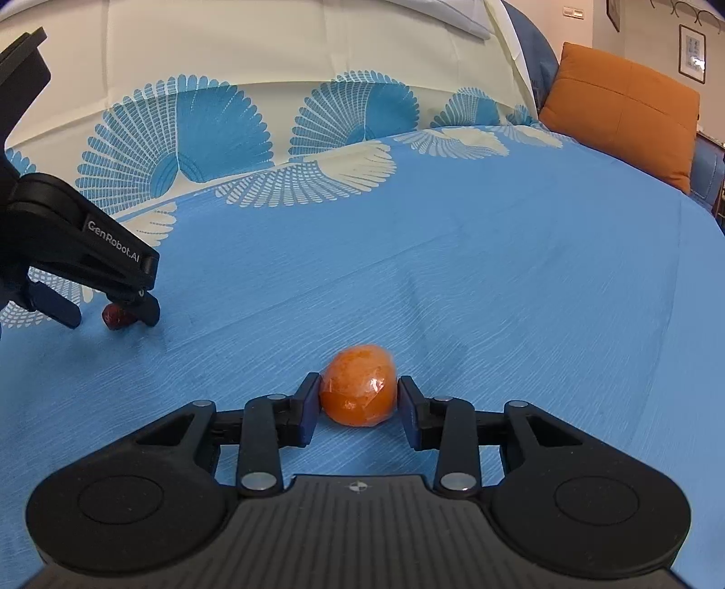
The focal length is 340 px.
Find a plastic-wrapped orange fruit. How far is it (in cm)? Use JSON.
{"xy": [357, 385], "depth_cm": 12.5}
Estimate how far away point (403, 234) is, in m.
0.284
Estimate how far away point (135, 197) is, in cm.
33.1
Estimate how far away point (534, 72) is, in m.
0.760
